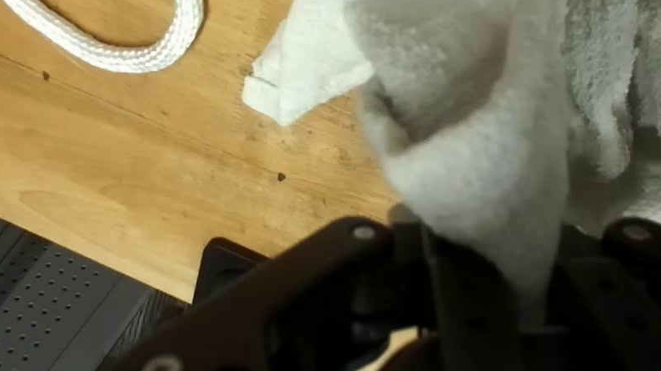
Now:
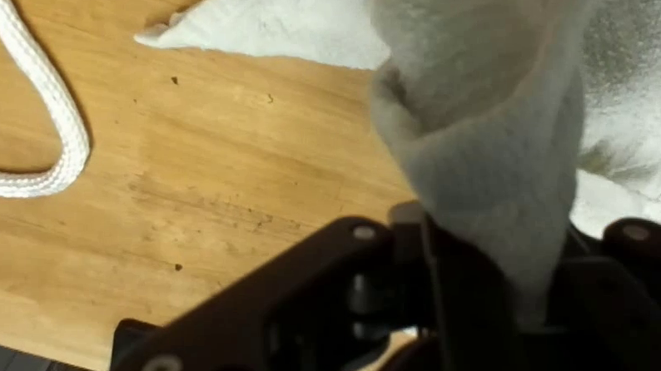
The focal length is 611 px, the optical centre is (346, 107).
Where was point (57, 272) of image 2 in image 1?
[152, 173]
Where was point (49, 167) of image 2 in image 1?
[158, 39]
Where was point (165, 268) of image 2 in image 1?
[266, 177]
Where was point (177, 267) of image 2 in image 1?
[280, 177]
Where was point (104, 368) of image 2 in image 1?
[186, 296]
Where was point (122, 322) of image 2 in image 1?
[213, 241]
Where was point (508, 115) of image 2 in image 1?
moved
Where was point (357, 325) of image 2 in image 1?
on the gripper
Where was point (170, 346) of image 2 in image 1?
on the gripper
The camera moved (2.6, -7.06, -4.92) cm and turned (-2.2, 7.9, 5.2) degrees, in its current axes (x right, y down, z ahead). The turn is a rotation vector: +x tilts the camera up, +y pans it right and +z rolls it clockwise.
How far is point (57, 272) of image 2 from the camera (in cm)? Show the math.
Same point in image 1: (152, 173)
Lens distortion: small
With the camera's turn undone = (152, 173) rotated by (2.2, -7.9, -5.2) degrees = (62, 174)
Shift in y = 174 - 272 = -98 px
Pixels from centre = 174 - 107 = 67 px
Depth = (focal length × move down - pixels from centre × move ahead) / shift = (611 × (-7.06) - 67 × (-4.92)) / (-98) = (-4313.66 - (-329.64)) / (-98) = -3984.02 / (-98) = 40.7 cm
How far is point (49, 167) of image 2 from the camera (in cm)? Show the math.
Same point in image 1: (158, 39)
Lens distortion: small
With the camera's turn undone = (158, 39) rotated by (2.2, -7.9, -5.2) degrees = (53, 33)
Shift in y = 33 - 167 = -134 px
Pixels from centre = 33 - 107 = -74 px
Depth = (focal length × move down - pixels from centre × move ahead) / shift = (611 × (-7.06) - (-74) × (-4.92)) / (-134) = (-4313.66 - 364.08) / (-134) = -4677.74 / (-134) = 34.9 cm
